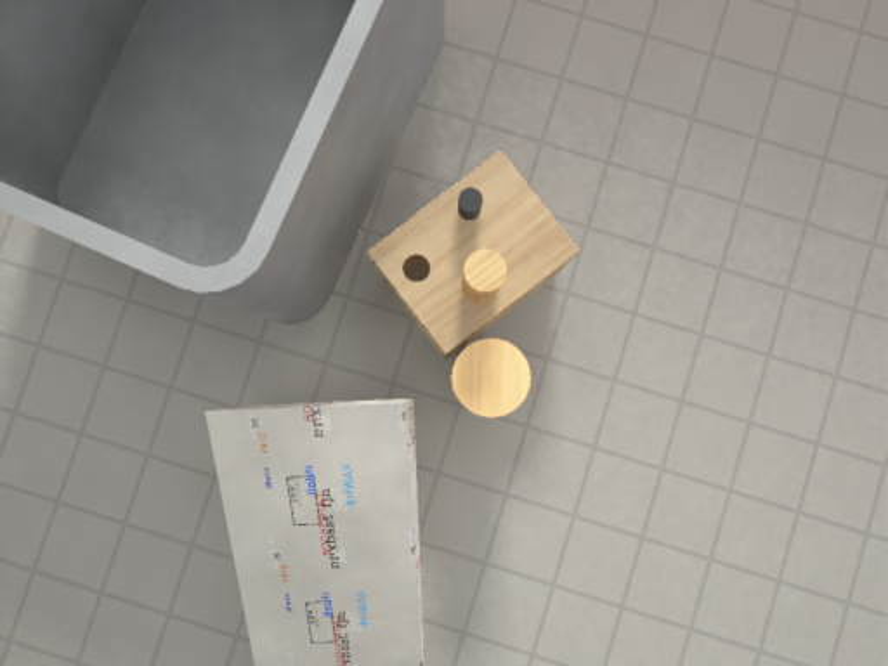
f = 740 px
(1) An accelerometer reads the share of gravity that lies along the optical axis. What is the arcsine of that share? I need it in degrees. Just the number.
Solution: 86
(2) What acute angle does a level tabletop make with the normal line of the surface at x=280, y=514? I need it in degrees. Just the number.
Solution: 62
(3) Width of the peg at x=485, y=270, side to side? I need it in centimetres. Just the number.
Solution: 1.6
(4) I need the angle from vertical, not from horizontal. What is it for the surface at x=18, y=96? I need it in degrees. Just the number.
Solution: 0
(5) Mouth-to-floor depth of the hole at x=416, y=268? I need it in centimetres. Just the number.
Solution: 2.4
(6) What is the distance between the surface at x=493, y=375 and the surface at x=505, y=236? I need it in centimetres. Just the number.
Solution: 6.4
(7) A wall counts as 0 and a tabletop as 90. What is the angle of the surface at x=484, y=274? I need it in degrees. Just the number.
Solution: 90
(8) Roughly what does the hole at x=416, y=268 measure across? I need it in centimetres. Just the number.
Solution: 1.2
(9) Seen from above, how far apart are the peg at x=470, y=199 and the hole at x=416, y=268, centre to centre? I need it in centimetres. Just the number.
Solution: 3.5
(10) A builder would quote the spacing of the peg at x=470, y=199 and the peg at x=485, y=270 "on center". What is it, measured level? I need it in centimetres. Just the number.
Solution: 3.4
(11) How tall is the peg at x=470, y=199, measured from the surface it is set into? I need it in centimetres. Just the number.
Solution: 1.7
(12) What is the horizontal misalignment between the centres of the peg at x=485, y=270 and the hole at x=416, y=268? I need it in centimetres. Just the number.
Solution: 2.9
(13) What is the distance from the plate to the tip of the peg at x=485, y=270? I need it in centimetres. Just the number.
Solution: 4.5
